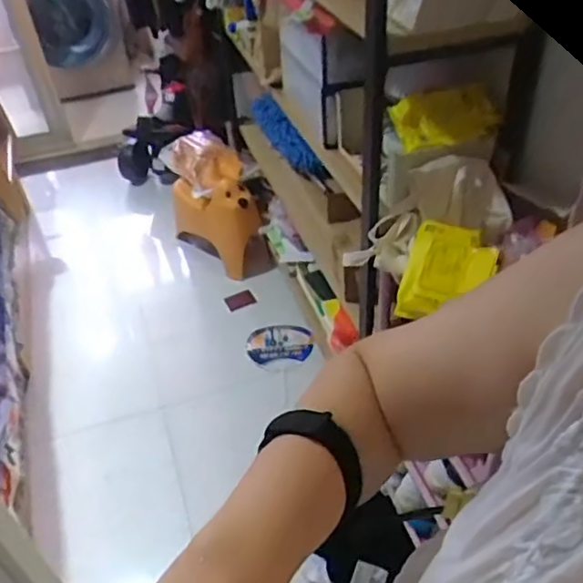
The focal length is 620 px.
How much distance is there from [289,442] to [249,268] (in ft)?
6.977

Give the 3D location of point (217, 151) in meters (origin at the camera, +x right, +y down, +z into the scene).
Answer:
(-0.311, -0.586, 2.588)

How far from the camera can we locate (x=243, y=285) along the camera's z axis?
7.875 feet

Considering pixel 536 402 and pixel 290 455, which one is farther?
pixel 290 455

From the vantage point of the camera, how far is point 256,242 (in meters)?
2.445

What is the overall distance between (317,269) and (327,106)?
2.553ft

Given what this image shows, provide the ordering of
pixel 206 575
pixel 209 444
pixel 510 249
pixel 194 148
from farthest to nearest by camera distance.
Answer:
1. pixel 194 148
2. pixel 209 444
3. pixel 510 249
4. pixel 206 575

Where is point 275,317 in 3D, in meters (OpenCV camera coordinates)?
(-0.065, 0.106, 2.517)

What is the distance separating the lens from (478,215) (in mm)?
1176

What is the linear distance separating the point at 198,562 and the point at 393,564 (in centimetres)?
130.8

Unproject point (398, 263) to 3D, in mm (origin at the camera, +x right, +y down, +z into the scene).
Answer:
(193, -50, 1114)

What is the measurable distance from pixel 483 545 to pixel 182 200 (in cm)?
221.6

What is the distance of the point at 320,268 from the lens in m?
2.135

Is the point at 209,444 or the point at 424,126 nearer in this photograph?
the point at 424,126

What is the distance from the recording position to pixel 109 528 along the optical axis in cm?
180.9

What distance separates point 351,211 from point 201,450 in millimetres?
890

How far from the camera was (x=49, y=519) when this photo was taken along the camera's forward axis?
5.873 ft

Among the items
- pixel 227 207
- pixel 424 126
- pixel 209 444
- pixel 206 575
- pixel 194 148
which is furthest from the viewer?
pixel 194 148

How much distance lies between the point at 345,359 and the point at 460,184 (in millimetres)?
771

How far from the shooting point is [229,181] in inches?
94.09

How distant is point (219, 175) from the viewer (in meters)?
2.417

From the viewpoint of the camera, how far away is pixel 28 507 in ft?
5.725

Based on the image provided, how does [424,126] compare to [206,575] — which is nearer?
[206,575]
